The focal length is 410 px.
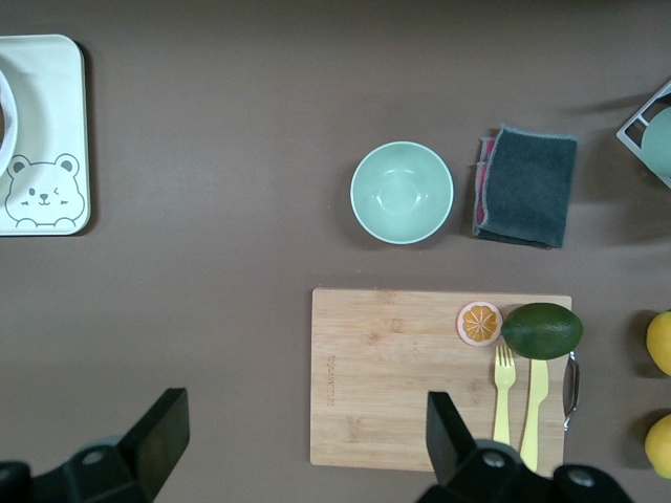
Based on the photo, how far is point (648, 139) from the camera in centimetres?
44.2

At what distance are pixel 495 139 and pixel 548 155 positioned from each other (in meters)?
0.07

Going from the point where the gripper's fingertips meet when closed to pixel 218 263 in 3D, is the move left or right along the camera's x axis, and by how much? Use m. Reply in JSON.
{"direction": "left", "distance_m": 0.151}

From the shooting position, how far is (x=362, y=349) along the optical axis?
1.732 feet

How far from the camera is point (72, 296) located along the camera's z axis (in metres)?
0.57

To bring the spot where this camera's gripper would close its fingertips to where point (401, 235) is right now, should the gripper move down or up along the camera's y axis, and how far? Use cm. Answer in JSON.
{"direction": "up", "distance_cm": 8.2}

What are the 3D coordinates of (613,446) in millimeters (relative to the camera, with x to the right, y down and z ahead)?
(361, 254, 526)

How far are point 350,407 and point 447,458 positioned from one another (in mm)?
439

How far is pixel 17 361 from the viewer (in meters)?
0.58

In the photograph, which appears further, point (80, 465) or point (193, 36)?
point (193, 36)

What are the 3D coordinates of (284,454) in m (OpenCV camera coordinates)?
(-0.074, 0.278, 0.557)

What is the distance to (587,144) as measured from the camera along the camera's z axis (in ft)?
1.67

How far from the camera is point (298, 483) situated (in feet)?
1.83

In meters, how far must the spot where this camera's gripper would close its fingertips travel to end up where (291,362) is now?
0.40

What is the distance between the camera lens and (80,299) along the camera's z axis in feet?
1.85

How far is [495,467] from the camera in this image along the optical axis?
10.1cm

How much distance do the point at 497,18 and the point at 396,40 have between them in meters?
0.13

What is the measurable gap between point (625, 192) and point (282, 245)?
1.457 feet

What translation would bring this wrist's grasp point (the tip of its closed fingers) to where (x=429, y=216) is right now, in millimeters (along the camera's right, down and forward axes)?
(122, -105, 333)

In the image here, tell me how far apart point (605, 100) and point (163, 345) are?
664 millimetres

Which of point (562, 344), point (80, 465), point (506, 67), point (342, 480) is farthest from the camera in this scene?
point (342, 480)

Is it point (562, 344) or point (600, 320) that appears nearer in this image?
point (562, 344)

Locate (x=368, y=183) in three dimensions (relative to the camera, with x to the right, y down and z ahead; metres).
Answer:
(0.038, -0.086, 0.503)

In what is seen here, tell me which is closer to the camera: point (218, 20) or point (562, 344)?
point (562, 344)

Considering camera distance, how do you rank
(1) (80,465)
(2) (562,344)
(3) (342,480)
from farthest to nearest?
(3) (342,480), (2) (562,344), (1) (80,465)

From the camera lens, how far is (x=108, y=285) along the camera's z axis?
1.842ft

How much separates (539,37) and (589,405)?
47.8 centimetres
